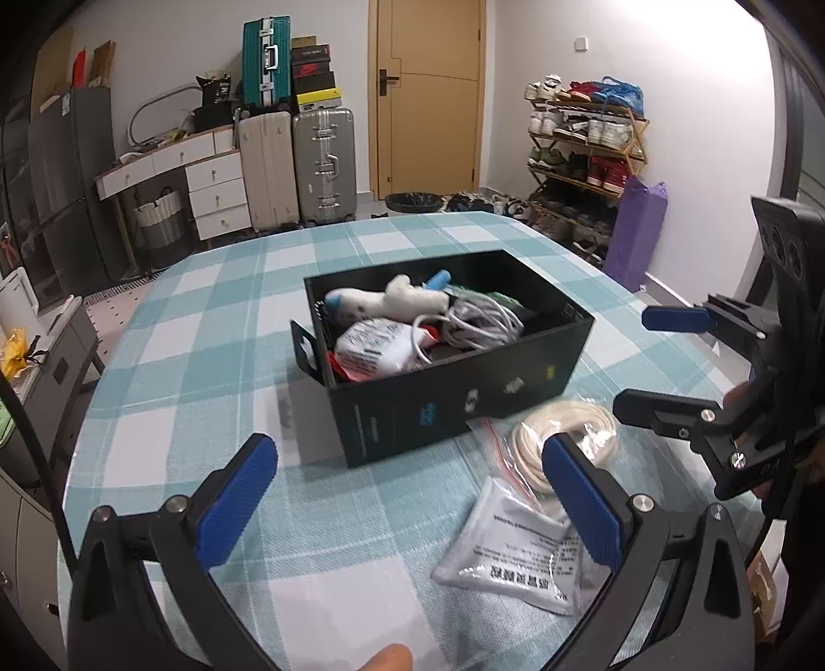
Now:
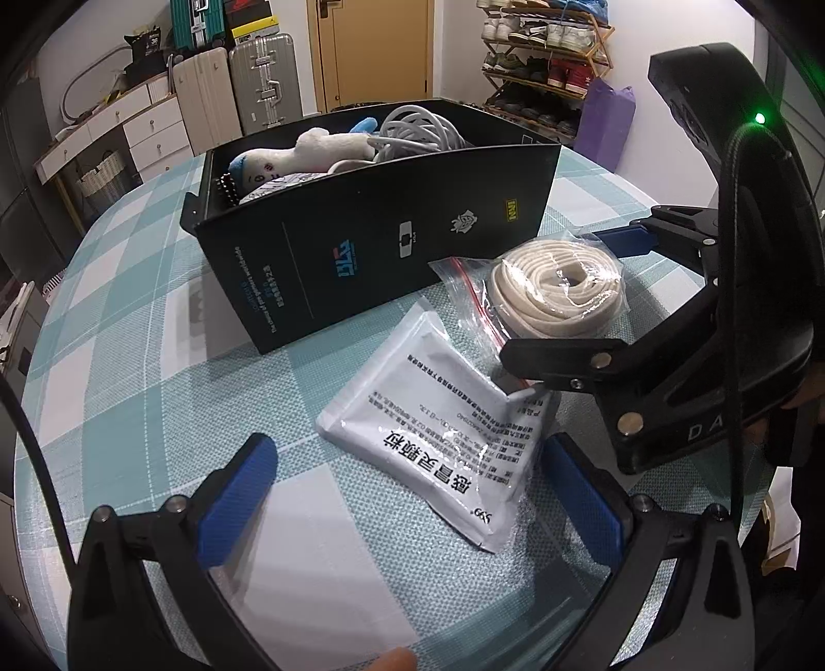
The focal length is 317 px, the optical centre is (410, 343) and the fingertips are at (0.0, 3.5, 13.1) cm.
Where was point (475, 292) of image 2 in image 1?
[500, 447]
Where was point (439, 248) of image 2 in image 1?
[490, 403]
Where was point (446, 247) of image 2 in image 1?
[496, 403]
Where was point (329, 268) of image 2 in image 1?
[415, 420]
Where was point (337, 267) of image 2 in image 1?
[421, 419]
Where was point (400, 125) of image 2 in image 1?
[473, 309]
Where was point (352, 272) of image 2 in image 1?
[431, 423]
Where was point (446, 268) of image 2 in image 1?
[481, 428]
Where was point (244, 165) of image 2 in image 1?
[340, 303]
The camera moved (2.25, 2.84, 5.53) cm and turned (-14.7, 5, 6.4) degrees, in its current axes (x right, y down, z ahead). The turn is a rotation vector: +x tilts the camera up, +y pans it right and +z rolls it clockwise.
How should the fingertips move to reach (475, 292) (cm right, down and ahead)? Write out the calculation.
In image 1: (500, 447)
Lens distortion: too large to triangulate
Depth by eye ≈ 15.3 cm
Right of the camera = (x − centre x) × depth / focal length = (475 − 410) × 15.3 / 317 = 3.1 cm
Down from the camera = (y − centre y) × depth / focal length = (292 − 343) × 15.3 / 317 = -2.5 cm
From the fingertips = (right, down, depth) − fingertips = (3.1, -2.5, 15.3) − (0.0, 3.5, 13.1) = (3.1, -6.0, 2.2) cm
Would the fingertips close on that exact spot? no
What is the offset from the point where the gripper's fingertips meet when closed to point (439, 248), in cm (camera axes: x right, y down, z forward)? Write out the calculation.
In image 1: (490, 403)
Lens distortion: too large to triangulate
Depth by eye ≈ 14.8 cm
Right of the camera ≈ 1.4 cm
Down from the camera ≈ -4.6 cm
From the fingertips = (right, down, depth) − fingertips = (1.4, -4.6, 14.8) − (0.0, 3.5, 13.1) = (1.4, -8.1, 1.7) cm
Would the fingertips close on that exact spot? no
